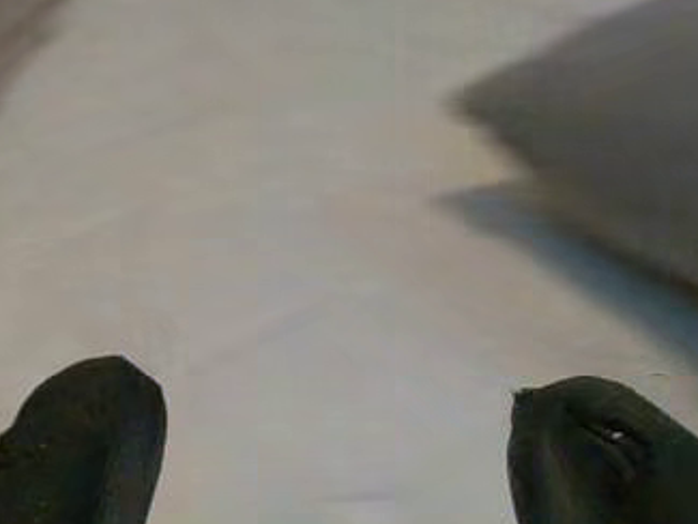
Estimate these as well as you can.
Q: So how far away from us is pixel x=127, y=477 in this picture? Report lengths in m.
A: 0.080 m
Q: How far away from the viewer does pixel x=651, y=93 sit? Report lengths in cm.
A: 39.8 cm
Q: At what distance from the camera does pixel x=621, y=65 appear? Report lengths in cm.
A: 41.2 cm
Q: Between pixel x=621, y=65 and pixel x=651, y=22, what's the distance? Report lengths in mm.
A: 26 mm
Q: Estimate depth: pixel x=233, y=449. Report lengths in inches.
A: 13.0 in
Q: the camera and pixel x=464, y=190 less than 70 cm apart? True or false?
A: true
